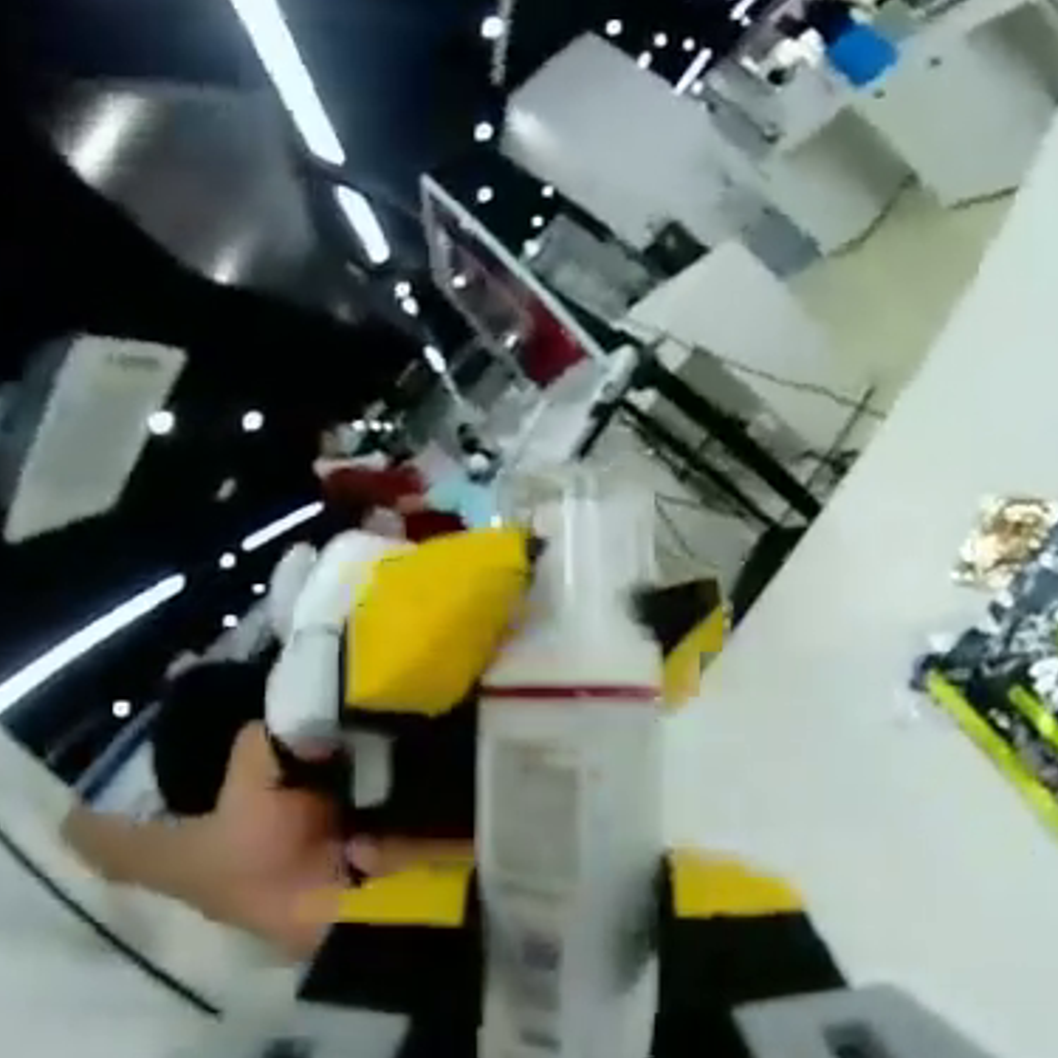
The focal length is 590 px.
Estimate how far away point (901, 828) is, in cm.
22.8
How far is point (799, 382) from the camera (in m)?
1.813
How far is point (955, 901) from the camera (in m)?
0.181
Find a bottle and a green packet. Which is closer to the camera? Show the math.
Bottle: at (574, 712), depth ≈ 9.3 cm
Green packet: at (1056, 641), depth ≈ 19.9 cm
Depths: 9.3 < 19.9
Closer to the camera: bottle
